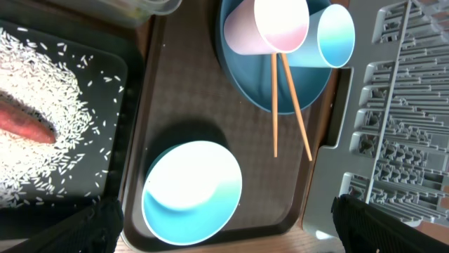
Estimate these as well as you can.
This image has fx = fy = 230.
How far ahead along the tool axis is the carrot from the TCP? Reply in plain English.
4.0 in more.

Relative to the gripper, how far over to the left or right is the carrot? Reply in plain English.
Estimate: 6.9 in to the left.

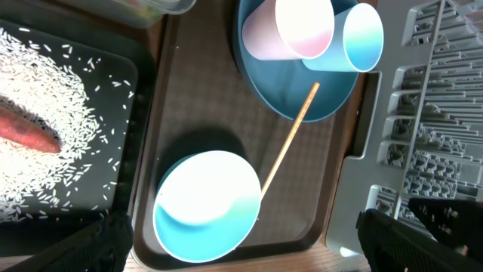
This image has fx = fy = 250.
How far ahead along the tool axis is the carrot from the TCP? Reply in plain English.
4.0 in more.

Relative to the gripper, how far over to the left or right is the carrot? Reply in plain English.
Estimate: 6.8 in to the left.

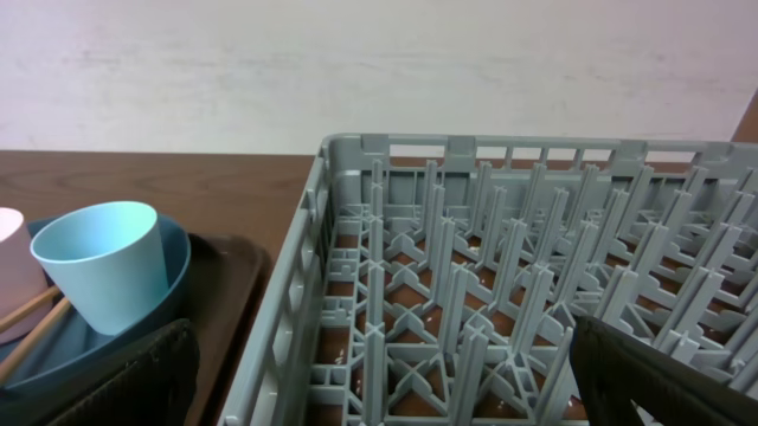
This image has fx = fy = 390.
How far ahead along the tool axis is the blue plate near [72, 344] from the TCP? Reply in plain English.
5.7 in more.

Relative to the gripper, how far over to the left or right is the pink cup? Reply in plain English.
Estimate: 10.1 in to the left.

